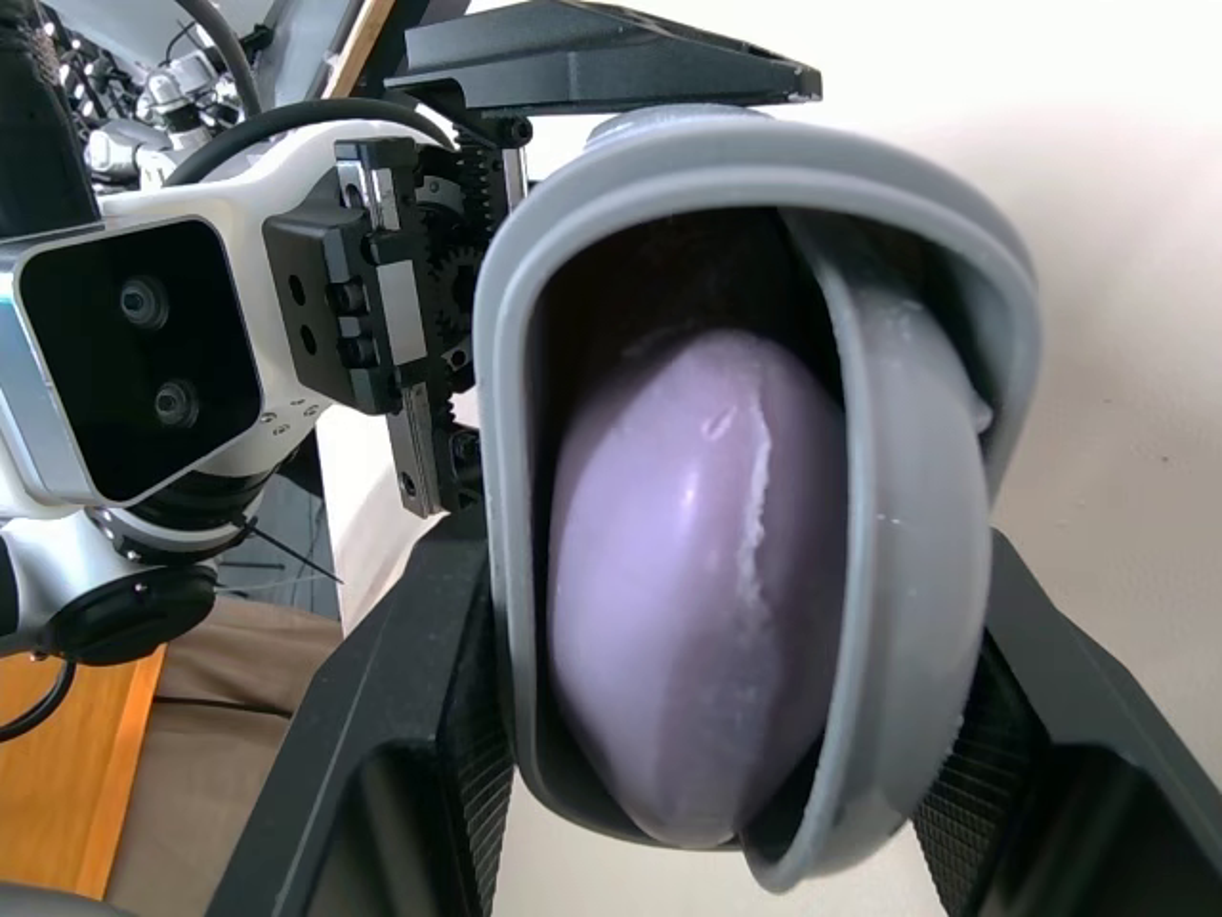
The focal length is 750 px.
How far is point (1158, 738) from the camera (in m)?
0.058
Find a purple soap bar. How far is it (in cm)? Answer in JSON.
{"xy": [697, 574], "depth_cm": 5.3}
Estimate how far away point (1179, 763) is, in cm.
5.7
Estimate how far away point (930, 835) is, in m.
0.073
